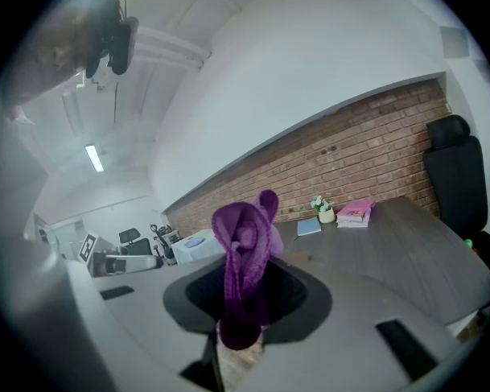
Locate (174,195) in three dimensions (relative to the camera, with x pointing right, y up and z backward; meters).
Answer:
(-1.378, 0.012, -2.206)

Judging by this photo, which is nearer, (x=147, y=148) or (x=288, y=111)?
(x=288, y=111)

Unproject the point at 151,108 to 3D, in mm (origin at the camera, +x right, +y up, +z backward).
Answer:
(-1653, 1530, -1533)

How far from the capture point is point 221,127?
41.81 inches

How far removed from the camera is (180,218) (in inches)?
107.88

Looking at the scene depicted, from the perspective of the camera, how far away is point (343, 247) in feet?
1.371

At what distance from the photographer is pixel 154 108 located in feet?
5.196

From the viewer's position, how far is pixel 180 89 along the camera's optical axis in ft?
4.498

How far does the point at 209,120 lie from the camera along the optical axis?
1.149 m

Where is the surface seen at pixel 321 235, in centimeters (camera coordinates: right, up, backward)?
(42.8, -22.1, -58.8)

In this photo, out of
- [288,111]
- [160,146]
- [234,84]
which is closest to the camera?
[288,111]

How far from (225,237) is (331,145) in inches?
36.33

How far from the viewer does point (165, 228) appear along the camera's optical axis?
312.0 cm

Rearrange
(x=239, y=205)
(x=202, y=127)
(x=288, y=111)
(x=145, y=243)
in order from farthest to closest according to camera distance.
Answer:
(x=145, y=243) > (x=202, y=127) > (x=288, y=111) > (x=239, y=205)

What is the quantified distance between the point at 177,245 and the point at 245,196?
1.120 m

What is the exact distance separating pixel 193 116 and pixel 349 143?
5.406 feet

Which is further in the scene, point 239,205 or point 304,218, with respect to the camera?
point 304,218

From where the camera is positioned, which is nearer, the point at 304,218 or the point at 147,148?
the point at 304,218

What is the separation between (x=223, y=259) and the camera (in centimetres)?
8.7

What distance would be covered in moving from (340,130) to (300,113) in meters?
0.297

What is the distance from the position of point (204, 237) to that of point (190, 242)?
7.91 inches

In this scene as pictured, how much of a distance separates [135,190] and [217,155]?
12.113 ft

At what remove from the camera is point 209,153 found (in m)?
1.266
